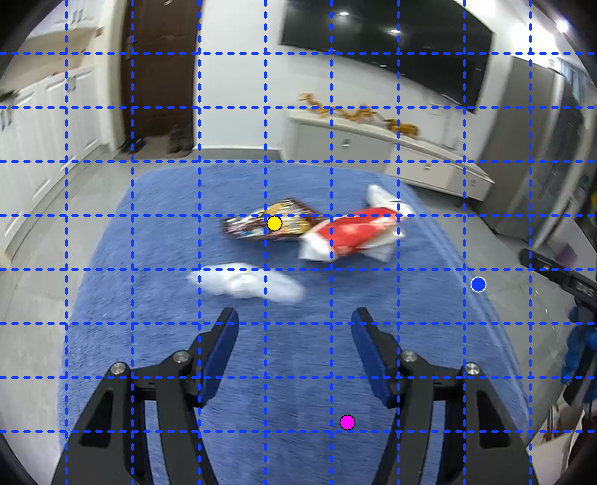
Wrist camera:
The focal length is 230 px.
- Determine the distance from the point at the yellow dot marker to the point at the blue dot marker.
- Best guess: 35.5 centimetres.
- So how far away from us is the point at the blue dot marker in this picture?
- Around 30.1 centimetres.
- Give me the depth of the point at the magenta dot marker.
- I'd say 15.6 centimetres.
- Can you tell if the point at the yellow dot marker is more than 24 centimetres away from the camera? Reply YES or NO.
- YES
